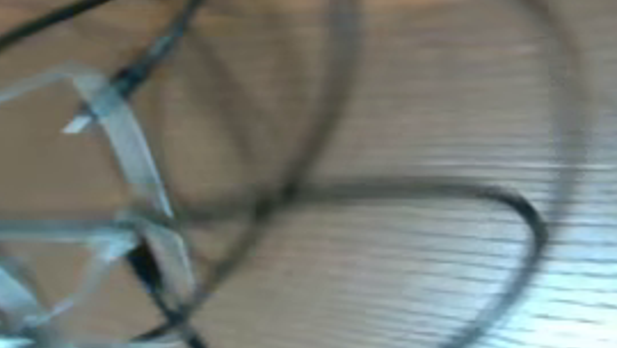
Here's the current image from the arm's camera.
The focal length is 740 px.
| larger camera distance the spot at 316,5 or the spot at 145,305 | The spot at 145,305. |
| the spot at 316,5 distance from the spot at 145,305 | 17.4 cm. |
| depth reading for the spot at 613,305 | 23.7 cm. |
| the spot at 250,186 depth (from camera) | 32.0 cm. |
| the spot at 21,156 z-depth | 40.8 cm. |
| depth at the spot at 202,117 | 32.9 cm. |
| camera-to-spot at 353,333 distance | 30.1 cm. |
